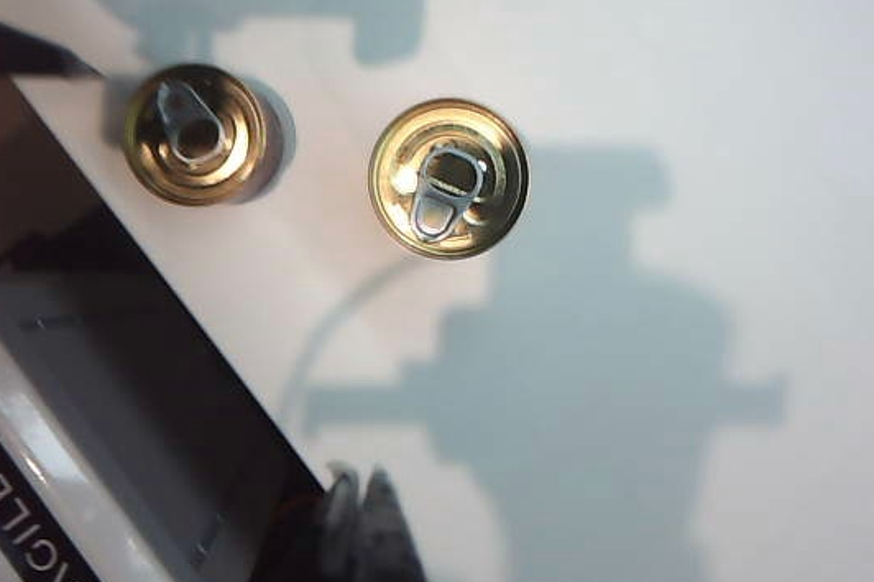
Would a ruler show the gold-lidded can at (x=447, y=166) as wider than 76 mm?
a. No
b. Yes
a
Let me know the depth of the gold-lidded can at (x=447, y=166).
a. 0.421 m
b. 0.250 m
b
